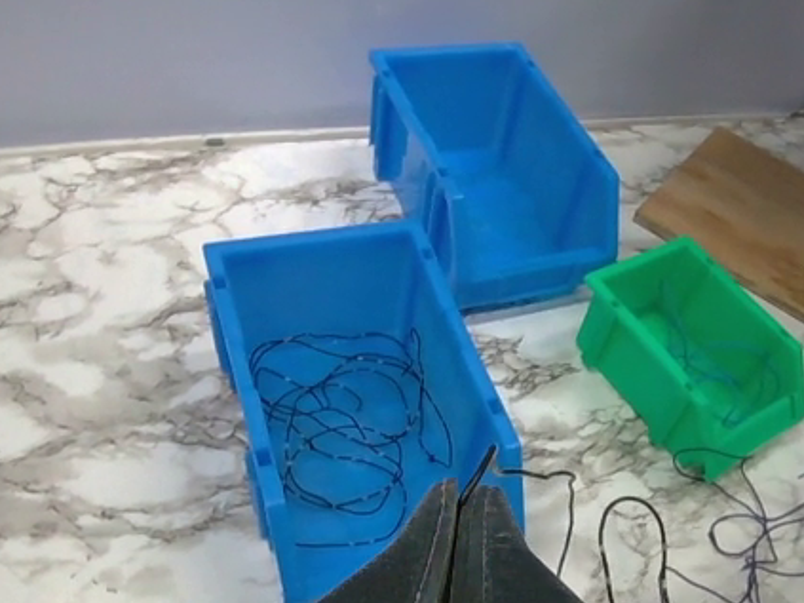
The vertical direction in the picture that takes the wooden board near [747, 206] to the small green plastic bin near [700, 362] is down.
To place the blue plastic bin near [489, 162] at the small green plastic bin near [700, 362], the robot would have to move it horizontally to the right in the image.
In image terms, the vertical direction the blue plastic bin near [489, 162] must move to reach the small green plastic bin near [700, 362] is down.
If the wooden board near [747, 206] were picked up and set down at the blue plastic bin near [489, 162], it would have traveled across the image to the left.
